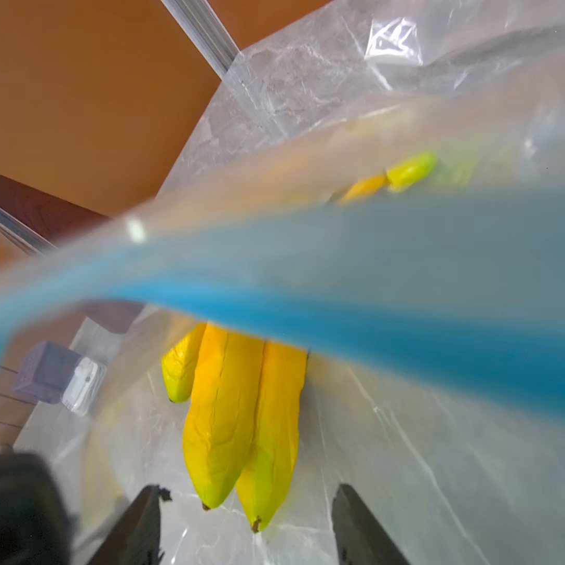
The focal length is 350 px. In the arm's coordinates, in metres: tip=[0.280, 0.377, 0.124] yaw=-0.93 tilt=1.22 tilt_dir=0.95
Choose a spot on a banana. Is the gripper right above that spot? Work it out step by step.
Banana: pixel (266, 476)
Where the gripper would land: (399, 539)
Error right in the picture ≈ -0.041 m
Error up in the picture ≈ 0.023 m
Picture right, in the arm's axes = (cos(yaw), sin(yaw)) = (cos(-0.93), sin(-0.93)) = (0.598, -0.802)
Picture up, in the arm's axes = (-sin(yaw), cos(yaw)) = (0.802, 0.598)
Move = error right * picture right + error up * picture up = -0.041 * (0.598, -0.802) + 0.023 * (0.802, 0.598) = (-0.006, 0.047) m
New position = tip + move = (0.280, 0.377) + (-0.006, 0.047) = (0.274, 0.424) m
Distance to move = sqrt((-0.006)^2 + 0.047^2) = 0.047 m
Lined up (within 0.02 m)? 0.047 >= 0.02, so no
